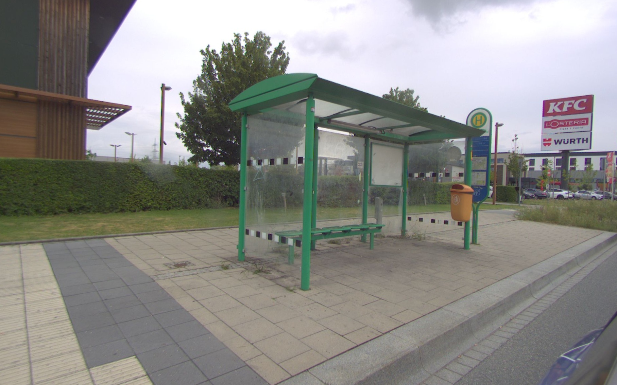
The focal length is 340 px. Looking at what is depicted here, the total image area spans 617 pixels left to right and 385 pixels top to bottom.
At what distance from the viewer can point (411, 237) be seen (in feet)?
25.9

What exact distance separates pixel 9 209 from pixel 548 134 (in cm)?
8727

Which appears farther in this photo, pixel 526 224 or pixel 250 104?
pixel 526 224

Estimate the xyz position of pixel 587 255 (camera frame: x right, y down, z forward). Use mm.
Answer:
(5974, 1290, 7407)

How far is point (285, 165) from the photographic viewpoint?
119ft

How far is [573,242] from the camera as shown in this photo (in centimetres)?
832

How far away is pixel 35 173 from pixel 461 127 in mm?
9955

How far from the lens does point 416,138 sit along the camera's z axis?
25.8 feet

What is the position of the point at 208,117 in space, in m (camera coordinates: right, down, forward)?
(-3.41, -2.45, 11.36)

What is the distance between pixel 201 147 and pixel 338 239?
7436 mm

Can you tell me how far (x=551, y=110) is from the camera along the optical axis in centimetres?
7189

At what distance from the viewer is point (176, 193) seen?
35.2 ft

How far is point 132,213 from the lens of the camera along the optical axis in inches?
371

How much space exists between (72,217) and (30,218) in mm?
819

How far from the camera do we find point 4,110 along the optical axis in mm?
12381

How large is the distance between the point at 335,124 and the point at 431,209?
989 centimetres

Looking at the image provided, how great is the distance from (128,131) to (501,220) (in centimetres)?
3607

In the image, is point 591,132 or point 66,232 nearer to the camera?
point 66,232

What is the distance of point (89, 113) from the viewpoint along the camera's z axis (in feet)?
52.3

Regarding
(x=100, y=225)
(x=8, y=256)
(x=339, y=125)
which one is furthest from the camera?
(x=100, y=225)

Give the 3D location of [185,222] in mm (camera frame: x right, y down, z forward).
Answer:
(-3029, 701, 8230)

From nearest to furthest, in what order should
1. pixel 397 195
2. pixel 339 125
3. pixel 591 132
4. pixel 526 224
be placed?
1. pixel 339 125
2. pixel 526 224
3. pixel 397 195
4. pixel 591 132

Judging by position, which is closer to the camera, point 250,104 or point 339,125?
point 250,104
